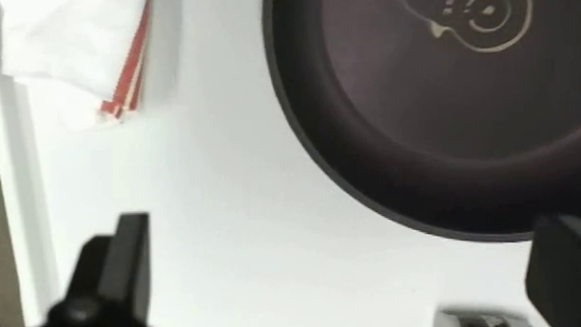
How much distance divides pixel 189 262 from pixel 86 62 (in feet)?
0.644

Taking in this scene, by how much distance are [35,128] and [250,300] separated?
0.223m

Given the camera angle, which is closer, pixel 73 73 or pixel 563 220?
pixel 563 220

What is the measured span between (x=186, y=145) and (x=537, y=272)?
39.6 centimetres

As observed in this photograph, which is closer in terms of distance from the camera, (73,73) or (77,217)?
(73,73)

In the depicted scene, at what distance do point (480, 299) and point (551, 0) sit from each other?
0.762ft

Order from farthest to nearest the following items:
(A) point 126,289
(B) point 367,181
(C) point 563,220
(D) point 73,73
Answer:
(B) point 367,181
(D) point 73,73
(C) point 563,220
(A) point 126,289

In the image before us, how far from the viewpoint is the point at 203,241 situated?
22.10 inches

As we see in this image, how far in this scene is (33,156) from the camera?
20.93 inches

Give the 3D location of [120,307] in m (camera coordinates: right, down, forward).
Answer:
(-0.028, 0.024, 0.114)

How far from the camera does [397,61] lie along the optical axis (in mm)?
519

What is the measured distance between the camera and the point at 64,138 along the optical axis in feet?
1.743

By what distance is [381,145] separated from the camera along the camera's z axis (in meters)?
0.529

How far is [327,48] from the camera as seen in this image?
51.4 centimetres

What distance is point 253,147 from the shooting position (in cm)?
54.0

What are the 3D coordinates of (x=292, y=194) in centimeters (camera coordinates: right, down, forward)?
(0.0, 2.4, 55.2)

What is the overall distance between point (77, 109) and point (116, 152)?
0.065m

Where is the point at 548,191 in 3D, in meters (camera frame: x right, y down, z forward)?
(0.176, 0.019, 0.508)

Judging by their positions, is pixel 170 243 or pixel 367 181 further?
pixel 170 243

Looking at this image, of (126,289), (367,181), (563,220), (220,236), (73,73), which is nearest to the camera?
(126,289)

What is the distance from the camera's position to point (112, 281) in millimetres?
123

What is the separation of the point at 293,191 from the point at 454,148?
0.405 ft

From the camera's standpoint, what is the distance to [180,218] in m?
0.554
